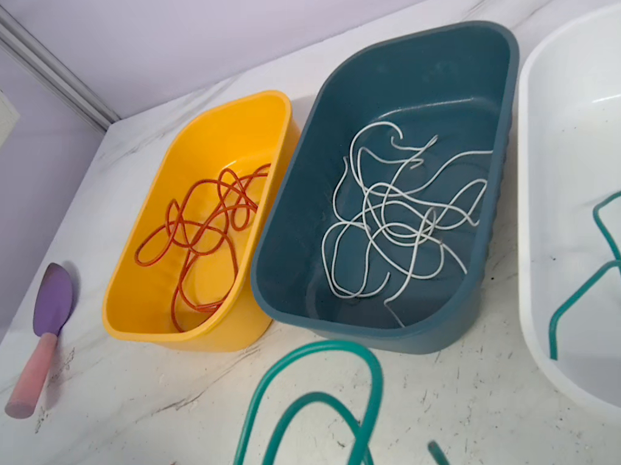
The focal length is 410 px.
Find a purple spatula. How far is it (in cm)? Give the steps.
Pixel: (53, 297)
Endpoints: (22, 417), (64, 268)
Span in pixels = sqrt((64 - 22)^2 + (417 - 268)^2) = 155 px
Actual span: about 19.2 cm
Distance from the camera = focal length * actual span / span in pixels = 410 * 19.2 / 155 = 50.8 cm
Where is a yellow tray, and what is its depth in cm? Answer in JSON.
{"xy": [244, 135], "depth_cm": 45.3}
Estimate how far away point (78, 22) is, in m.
0.611
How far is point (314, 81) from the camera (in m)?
0.493
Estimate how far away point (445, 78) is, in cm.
35.1
